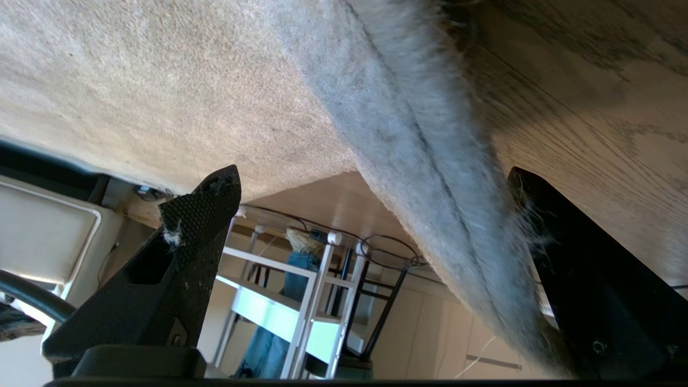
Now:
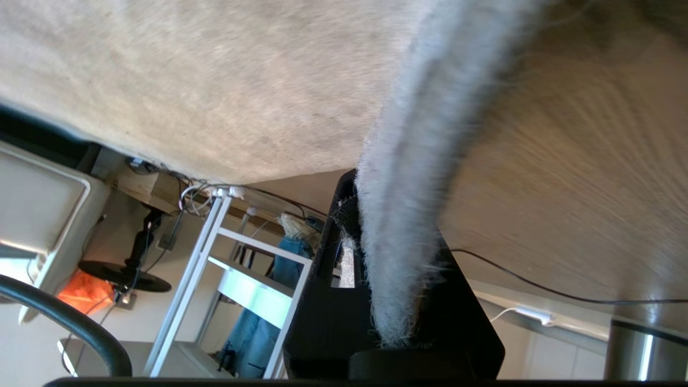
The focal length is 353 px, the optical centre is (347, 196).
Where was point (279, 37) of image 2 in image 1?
[213, 62]
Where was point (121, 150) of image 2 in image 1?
[128, 179]
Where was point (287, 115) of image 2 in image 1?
[251, 132]
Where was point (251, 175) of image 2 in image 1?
[246, 193]
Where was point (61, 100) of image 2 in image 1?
[62, 137]
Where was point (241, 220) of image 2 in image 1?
[250, 238]
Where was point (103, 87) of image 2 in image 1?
[92, 121]
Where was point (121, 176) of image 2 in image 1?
[130, 204]
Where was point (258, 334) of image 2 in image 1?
[272, 350]
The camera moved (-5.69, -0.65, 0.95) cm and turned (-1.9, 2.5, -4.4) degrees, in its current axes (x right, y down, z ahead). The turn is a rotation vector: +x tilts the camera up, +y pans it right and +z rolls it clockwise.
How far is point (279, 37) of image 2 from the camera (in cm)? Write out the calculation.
Match in image 1: (213, 62)
Lens distortion: small
Corrected for the turn = (213, 62) rotated by (1.9, -2.5, 4.4) degrees = (205, 35)
Shift in x = 205 - 279 = -74 px
Pixels from centre = 205 - 347 = -142 px
Depth = (focal length * move right - pixels from centre * move ahead) / shift = (353 * (-5.69) - (-142) * 0.95) / (-74) = (-2008.57 - (-134.9)) / (-74) = -1873.67 / (-74) = 25.3 cm
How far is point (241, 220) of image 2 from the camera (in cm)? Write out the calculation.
Match in image 1: (250, 238)
Lens distortion: small
Corrected for the turn = (250, 238) rotated by (1.9, -2.5, 4.4) degrees = (231, 218)
Shift in x = 231 - 241 = -10 px
Pixels from centre = 231 - 347 = -116 px
Depth = (focal length * move right - pixels from centre * move ahead) / shift = (353 * (-5.69) - (-116) * 0.95) / (-10) = (-2008.57 - (-110.2)) / (-10) = -1898.37 / (-10) = 189.8 cm
